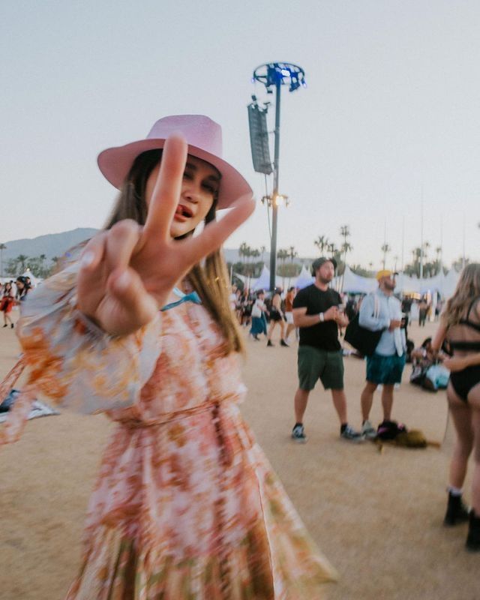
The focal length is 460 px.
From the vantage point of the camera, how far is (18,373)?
3.54 feet

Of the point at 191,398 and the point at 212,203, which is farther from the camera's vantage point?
the point at 212,203

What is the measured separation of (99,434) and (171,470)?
3.80 m

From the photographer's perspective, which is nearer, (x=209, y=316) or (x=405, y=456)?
(x=209, y=316)

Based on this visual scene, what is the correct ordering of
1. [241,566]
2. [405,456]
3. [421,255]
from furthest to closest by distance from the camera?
[421,255]
[405,456]
[241,566]

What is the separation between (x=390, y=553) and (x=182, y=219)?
8.11 feet

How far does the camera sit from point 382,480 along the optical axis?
3.73m

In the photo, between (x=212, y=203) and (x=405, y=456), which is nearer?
(x=212, y=203)

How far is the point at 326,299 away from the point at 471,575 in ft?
9.46

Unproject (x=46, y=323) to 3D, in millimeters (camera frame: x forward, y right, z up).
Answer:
(942, -399, -49)

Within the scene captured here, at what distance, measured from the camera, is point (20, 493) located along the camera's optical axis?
3330 mm

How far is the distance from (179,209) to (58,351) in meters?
0.51

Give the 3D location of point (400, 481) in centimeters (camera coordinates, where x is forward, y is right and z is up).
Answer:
(370, 130, -147)

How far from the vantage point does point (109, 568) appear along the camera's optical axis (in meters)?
1.10

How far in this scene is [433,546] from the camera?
9.21 ft

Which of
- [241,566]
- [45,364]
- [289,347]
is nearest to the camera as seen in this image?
[45,364]

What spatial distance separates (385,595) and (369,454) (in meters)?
2.05

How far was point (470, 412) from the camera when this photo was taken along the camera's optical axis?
10.4 feet

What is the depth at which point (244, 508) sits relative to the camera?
3.92ft

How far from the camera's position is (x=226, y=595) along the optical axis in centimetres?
113

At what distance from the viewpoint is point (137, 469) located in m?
1.18

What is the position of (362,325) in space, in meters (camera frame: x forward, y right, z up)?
(5.12, 1.37, -0.28)

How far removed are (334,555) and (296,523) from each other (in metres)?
1.61
